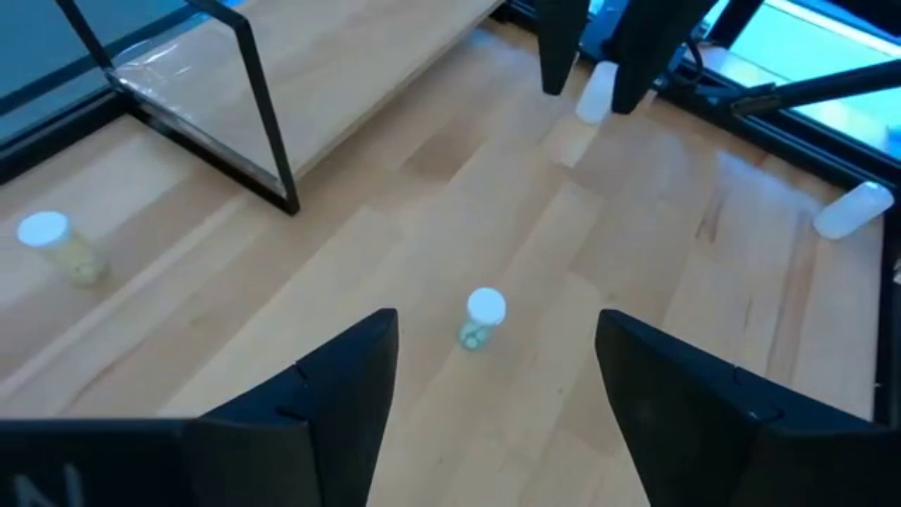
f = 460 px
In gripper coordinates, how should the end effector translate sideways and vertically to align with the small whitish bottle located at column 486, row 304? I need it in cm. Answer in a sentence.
The gripper should go 1.1 cm right and 8.2 cm down.
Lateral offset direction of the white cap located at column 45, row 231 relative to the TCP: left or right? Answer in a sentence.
It's left for the white cap located at column 45, row 231.
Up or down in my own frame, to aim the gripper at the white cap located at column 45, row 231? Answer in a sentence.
In gripper coordinates, the vertical direction toward the white cap located at column 45, row 231 is down.
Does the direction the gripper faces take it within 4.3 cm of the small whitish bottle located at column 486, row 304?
No
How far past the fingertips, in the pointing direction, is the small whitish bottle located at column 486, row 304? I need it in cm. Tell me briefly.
18.7 cm ahead.
